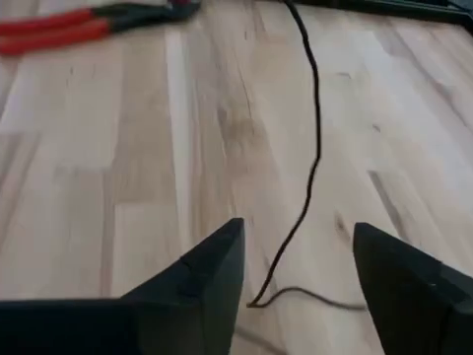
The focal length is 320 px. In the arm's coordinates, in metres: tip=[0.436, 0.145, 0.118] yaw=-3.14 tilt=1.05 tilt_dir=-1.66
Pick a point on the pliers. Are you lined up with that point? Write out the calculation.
Pliers: pixel (83, 25)
Where the gripper would land, going straight down: (256, 327)
Gap right in the image ≈ -0.201 m
Gap up in the image ≈ 0.286 m
Image right, in the arm's axes = (cos(yaw), sin(yaw)) = (cos(-3.14), sin(-3.14)) = (-1.000, -0.002)
Image up, in the arm's axes = (-sin(yaw), cos(yaw)) = (0.002, -1.000)
Move = gap right × image right + gap up × image up = -0.201 × (-1.000, -0.002) + 0.286 × (0.002, -1.000) = (0.202, -0.286) m
Goal = tip + move = (0.436, 0.145) + (0.202, -0.286) = (0.638, -0.141) m
Distance to move = √(0.202² + (-0.286)²) = 0.350 m
Lined up (within 0.02 m)? 0.350 ≥ 0.02, so no
